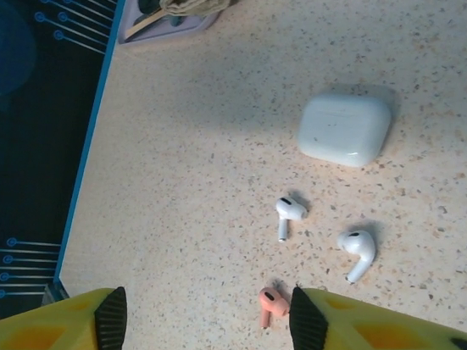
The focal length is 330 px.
the white charging case @ 342,129 offset left or right of the gripper ... 86 millimeters to the right
forward reach from the fingertips to the white charging case @ 342,129 ... 131 millimeters
Hand cam up/down from the tool axis for the white charging case @ 342,129 ... up
